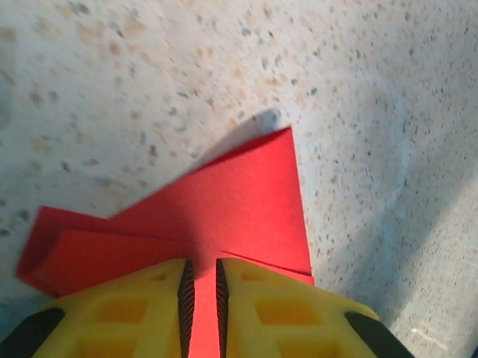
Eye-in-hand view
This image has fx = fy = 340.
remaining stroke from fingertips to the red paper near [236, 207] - 1.5 centimeters
